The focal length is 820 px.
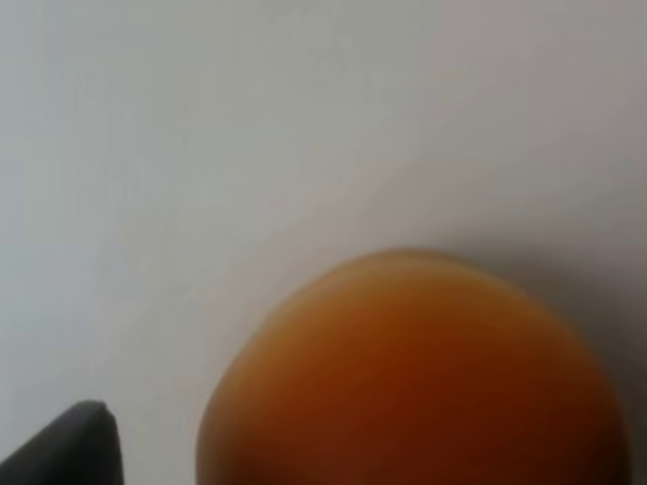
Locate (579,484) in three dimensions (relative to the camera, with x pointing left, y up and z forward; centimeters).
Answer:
(-3.5, -3.3, 11.5)

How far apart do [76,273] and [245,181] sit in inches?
1.27

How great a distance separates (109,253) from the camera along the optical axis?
14.0 centimetres

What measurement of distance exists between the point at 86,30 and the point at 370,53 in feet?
0.148

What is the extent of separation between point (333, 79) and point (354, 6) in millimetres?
12

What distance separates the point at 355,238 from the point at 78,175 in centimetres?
4.7

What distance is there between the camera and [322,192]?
0.452 feet

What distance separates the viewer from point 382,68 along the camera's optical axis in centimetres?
13.3

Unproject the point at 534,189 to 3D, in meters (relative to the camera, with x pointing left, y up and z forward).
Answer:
(-0.035, 0.009, 0.137)

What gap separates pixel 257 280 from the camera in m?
0.141

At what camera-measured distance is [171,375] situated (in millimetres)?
144

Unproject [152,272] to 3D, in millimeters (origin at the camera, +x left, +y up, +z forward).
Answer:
(29, -5, 141)

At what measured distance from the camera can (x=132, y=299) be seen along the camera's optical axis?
0.142 meters

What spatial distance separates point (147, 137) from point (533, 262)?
6.8 centimetres

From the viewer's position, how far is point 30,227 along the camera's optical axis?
0.457ft

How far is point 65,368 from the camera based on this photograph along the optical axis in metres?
0.144

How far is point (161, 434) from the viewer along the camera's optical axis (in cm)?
14.7

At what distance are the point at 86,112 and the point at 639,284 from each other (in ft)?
0.318
